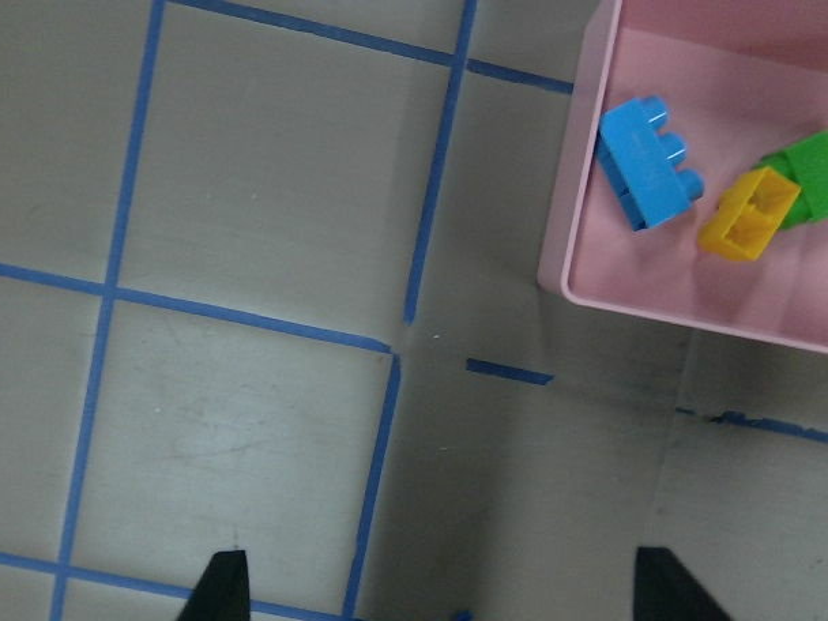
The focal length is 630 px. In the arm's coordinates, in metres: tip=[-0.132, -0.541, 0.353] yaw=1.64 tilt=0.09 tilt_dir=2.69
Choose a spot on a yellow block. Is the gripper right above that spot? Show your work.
Yellow block: pixel (741, 228)
Spot straight below the gripper: (395, 383)
Gap right in the image ≈ 0.266 m
Gap up in the image ≈ 0.118 m
Image right, in the arm's axes = (cos(yaw), sin(yaw)) = (cos(1.64), sin(1.64)) = (-0.069, 0.998)
Image up, in the arm's axes = (-sin(yaw), cos(yaw)) = (-0.998, -0.069)
Move = gap right * image right + gap up * image up = 0.266 * (-0.069, 0.998) + 0.118 * (-0.998, -0.069) = (-0.136, 0.257) m
Target = tip + move = (-0.132, -0.541) + (-0.136, 0.257) = (-0.268, -0.284) m
Length of the move = sqrt((-0.136)^2 + 0.257^2) = 0.291 m
Lined up (within 0.02 m)? 0.291 >= 0.02, so no
